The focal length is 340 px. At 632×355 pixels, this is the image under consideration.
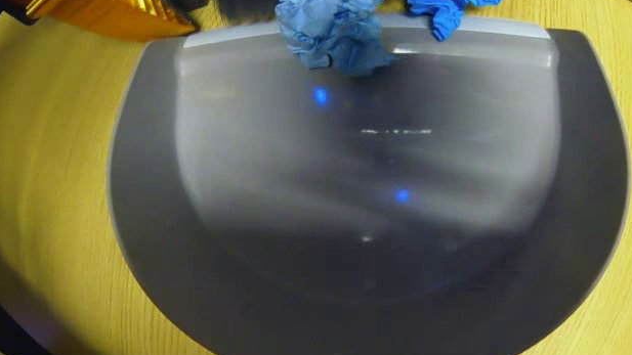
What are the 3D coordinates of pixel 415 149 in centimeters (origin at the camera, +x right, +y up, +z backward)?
(4.0, 1.3, -12.9)

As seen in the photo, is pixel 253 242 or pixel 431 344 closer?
pixel 431 344

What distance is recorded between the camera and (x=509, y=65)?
0.400ft

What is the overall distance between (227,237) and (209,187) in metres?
0.027

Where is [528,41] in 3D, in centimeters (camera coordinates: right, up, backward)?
(9.6, 7.5, -11.7)

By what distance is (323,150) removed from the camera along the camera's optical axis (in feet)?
0.447

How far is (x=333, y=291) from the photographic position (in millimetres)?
129

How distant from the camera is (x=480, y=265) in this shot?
0.391ft

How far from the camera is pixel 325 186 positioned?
5.31 inches

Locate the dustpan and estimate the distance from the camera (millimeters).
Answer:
(370,222), 130 millimeters

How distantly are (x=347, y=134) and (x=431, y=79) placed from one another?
4.6cm

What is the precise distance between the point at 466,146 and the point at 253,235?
0.330 ft

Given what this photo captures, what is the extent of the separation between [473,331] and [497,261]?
0.039 metres

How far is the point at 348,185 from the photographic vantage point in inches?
5.24

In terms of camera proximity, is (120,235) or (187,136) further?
(187,136)

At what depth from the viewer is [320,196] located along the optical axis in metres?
0.135

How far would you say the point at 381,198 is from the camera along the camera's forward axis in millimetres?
130

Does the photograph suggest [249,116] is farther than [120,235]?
Yes
